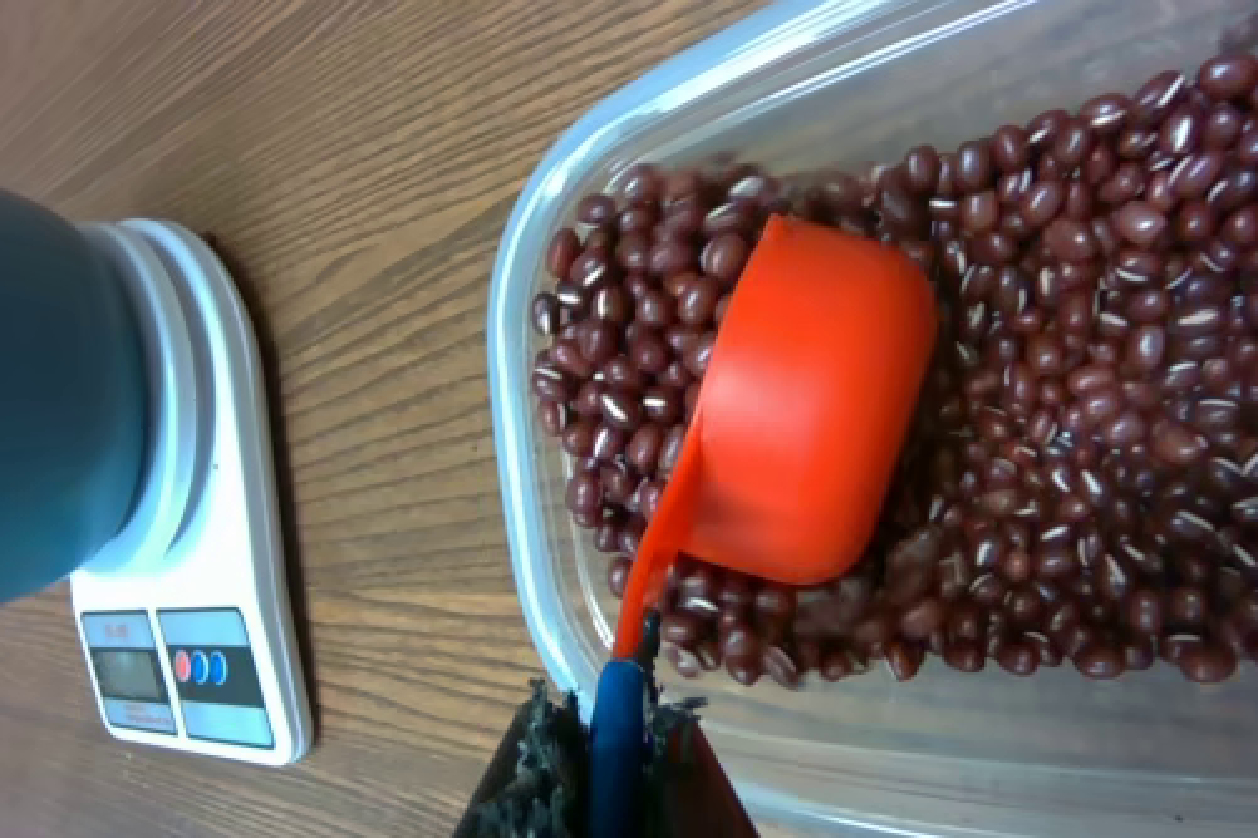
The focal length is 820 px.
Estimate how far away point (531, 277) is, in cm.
14.2
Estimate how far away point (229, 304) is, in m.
0.30
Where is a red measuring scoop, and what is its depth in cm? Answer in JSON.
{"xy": [824, 339], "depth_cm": 12.1}
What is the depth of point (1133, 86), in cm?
15.0
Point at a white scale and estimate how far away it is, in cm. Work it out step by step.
Location: (182, 603)
Edge pixels: (129, 220), (205, 754)
Span in pixels = √((205 − 129)² + (754 − 220)²) = 539 px
Physical span ≈ 21.4 cm
Depth = focal length × physical span / span in pixels = 820 × 21.4 / 539 = 32.6 cm
